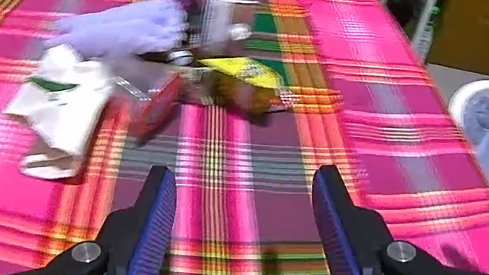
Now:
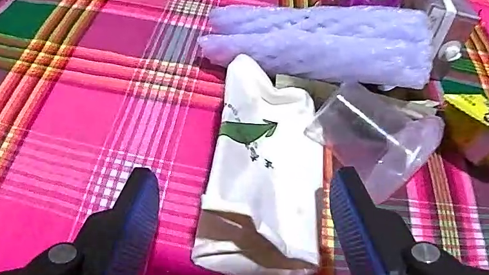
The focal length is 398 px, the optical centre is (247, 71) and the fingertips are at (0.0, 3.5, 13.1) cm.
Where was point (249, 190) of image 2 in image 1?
[36, 112]
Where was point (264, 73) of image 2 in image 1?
[78, 55]
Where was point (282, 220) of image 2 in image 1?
[57, 132]
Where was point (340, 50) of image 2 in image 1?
[120, 33]
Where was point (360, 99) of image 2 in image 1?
[138, 66]
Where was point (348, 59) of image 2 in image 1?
[124, 38]
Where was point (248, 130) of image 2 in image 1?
[52, 85]
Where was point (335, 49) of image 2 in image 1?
[117, 33]
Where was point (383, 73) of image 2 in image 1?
[142, 45]
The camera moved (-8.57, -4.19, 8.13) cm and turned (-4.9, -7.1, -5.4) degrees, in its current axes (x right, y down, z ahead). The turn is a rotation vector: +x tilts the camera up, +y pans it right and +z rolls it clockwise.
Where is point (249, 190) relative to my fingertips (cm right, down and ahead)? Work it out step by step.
Match in image 1: (36, 112)
Lens distortion: too large to triangulate
Depth by eye ≈ 11.6 cm
Right of the camera = (x − centre x) × depth / focal length = (249 − 247) × 11.6 / 398 = 0.1 cm
Down from the camera = (y − centre y) × depth / focal length = (190 − 71) × 11.6 / 398 = 3.5 cm
Offset = (right, down, depth) − fingertips = (0.1, 3.5, 11.6) − (0.0, 3.5, 13.1) = (0.1, 0.0, -1.5) cm
If I closed now, would that point be between the fingertips? yes
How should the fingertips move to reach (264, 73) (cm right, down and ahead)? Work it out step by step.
Match in image 1: (78, 55)
Lens distortion: too large to triangulate
Depth by eye ≈ 16.7 cm
Right of the camera = (x − centre x) × depth / focal length = (264 − 247) × 16.7 / 398 = 0.7 cm
Down from the camera = (y − centre y) × depth / focal length = (73 − 71) × 16.7 / 398 = 0.1 cm
Offset = (right, down, depth) − fingertips = (0.7, 0.1, 16.7) − (0.0, 3.5, 13.1) = (0.7, -3.4, 3.6) cm
If I closed now, would that point be between the fingertips? no
